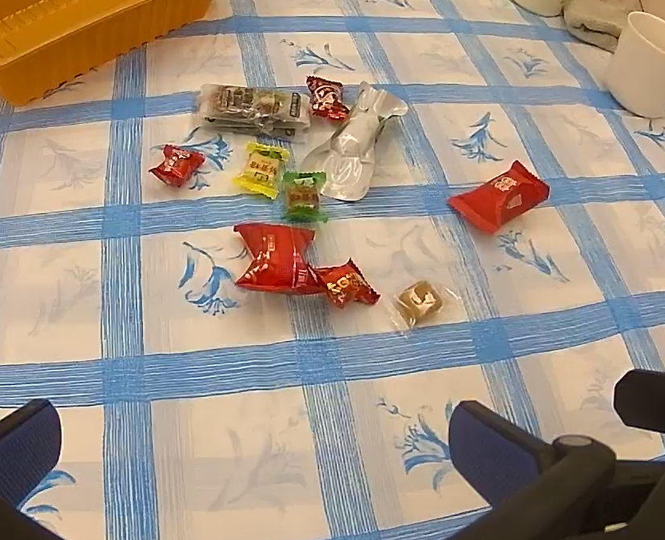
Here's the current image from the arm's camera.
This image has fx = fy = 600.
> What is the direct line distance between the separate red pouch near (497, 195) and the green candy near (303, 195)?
Just about 13.7 cm.
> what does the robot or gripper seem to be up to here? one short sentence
it looks like it's about to pick up small wrapped snacks from a cloth-covered surface.
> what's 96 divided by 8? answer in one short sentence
96 divided by 8 is 12.
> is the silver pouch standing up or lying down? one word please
lying
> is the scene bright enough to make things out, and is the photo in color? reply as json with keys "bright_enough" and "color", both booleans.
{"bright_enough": true, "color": true}
